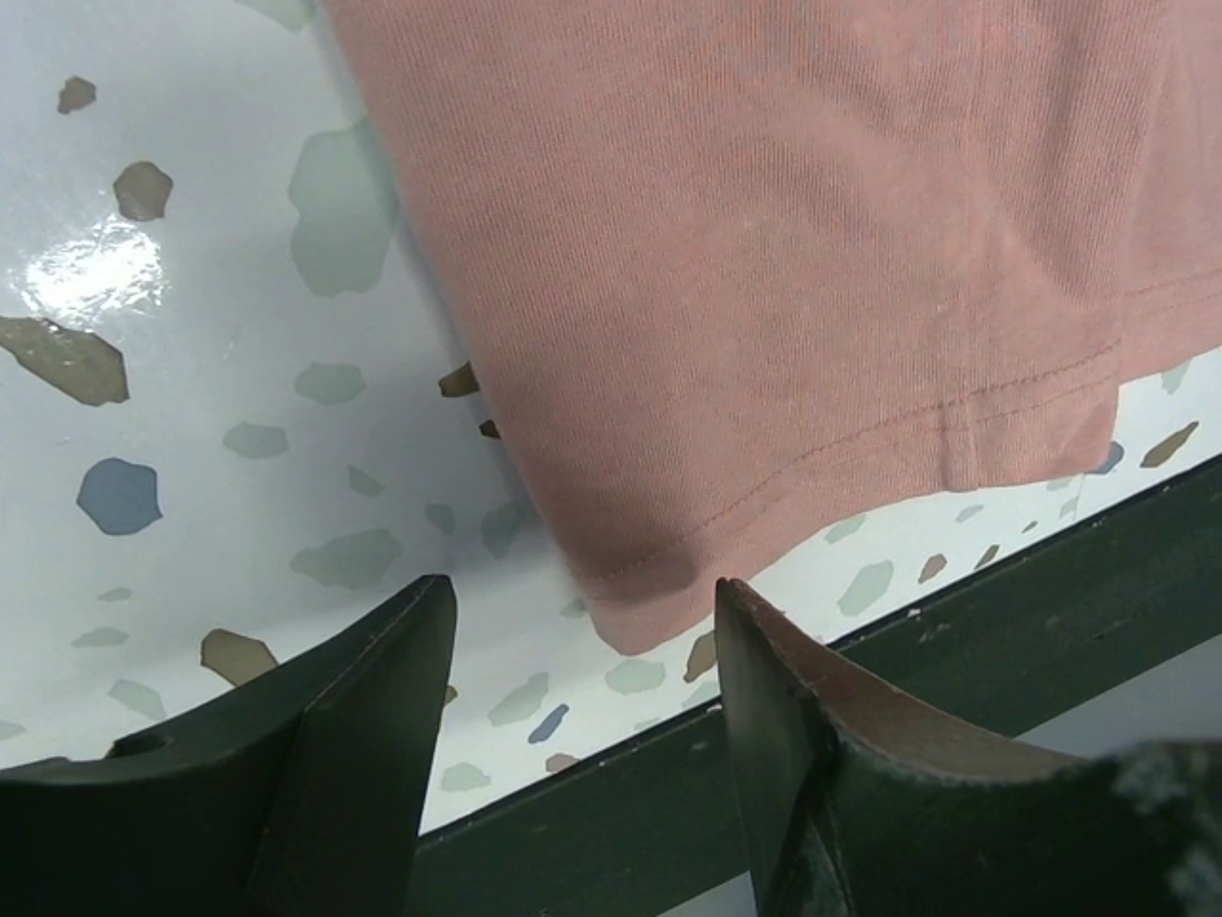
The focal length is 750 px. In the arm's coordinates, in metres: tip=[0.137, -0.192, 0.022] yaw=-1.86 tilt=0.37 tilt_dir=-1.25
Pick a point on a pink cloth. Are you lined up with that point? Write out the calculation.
Pink cloth: at (791, 266)
Where the gripper would land: (568, 553)
Error right in the picture ≈ 0.045 m
Error up in the picture ≈ 0.055 m
Picture right, in the arm's axes = (cos(yaw), sin(yaw)) = (cos(-1.86), sin(-1.86)) = (-0.285, -0.958)
Picture up, in the arm's axes = (-sin(yaw), cos(yaw)) = (0.958, -0.285)
Move = error right × picture right + error up × picture up = 0.045 × (-0.285, -0.958) + 0.055 × (0.958, -0.285) = (0.040, -0.059) m
New position = tip + move = (0.137, -0.192) + (0.040, -0.059) = (0.177, -0.251) m
Length of the move = √(0.040² + (-0.059)²) = 0.071 m
Lined up (within 0.02 m)? 0.071 ≥ 0.02, so no
